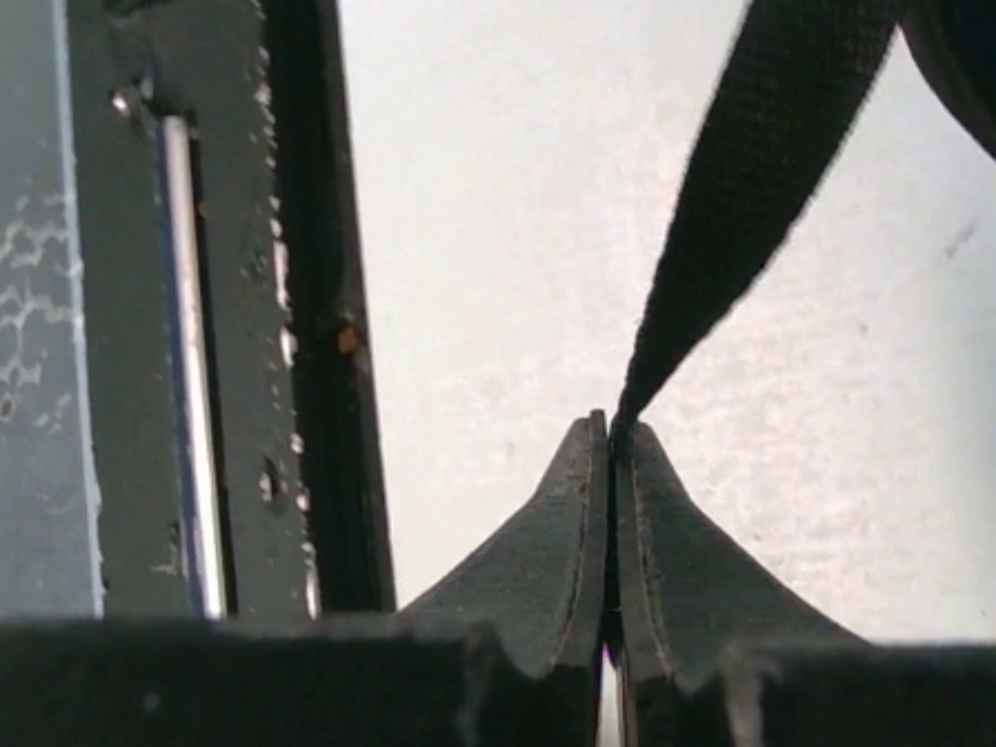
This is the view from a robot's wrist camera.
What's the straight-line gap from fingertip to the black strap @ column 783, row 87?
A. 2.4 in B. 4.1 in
A

